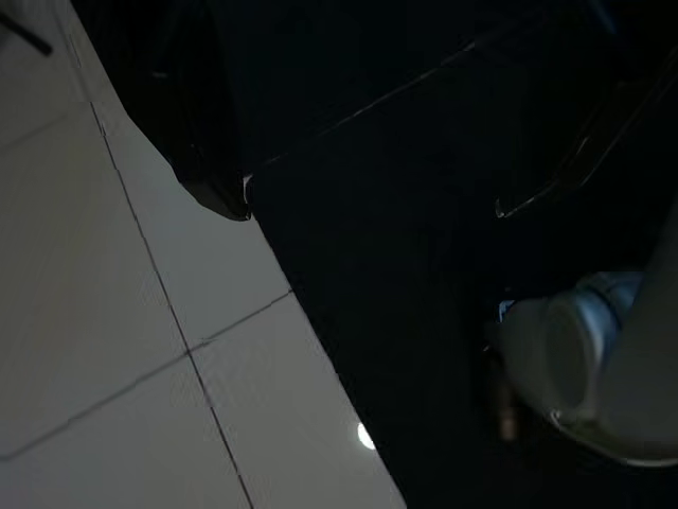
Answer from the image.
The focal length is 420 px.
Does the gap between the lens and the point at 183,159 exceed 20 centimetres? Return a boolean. false
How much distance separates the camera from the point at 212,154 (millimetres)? 81 millimetres
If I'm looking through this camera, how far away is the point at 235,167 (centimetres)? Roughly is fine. 9 centimetres
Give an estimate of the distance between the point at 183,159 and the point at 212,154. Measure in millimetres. 6 millimetres
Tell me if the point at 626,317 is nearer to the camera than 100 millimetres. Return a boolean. false
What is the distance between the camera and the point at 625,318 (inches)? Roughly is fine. 9 inches
